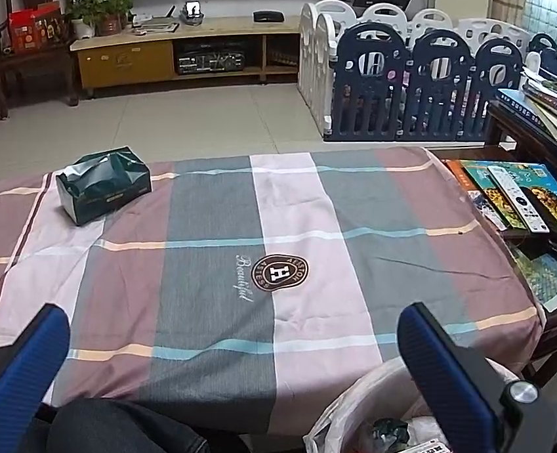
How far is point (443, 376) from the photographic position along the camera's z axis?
0.310 ft

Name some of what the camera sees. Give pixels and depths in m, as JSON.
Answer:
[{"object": "table", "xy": [209, 258], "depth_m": 0.598}]

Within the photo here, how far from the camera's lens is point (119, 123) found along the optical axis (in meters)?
2.091

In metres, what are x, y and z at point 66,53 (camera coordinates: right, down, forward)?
(-1.301, -1.067, 2.085)

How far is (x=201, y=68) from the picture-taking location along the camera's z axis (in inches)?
94.32

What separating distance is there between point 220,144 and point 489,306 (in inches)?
62.77

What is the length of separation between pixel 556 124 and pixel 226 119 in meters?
1.709

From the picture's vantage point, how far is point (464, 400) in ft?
0.273

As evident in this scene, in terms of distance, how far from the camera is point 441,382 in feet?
0.312

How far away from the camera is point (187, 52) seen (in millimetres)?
2328

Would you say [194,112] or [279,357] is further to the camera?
[194,112]

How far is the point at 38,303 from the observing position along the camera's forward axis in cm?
49.6

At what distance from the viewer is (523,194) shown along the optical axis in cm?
69.5

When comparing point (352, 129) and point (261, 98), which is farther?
point (261, 98)

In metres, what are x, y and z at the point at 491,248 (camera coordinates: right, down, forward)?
(0.367, 0.043, 0.624)

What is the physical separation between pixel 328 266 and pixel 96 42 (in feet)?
7.528

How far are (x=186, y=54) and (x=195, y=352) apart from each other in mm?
2285

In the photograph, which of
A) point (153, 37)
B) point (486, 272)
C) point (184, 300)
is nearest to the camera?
point (184, 300)
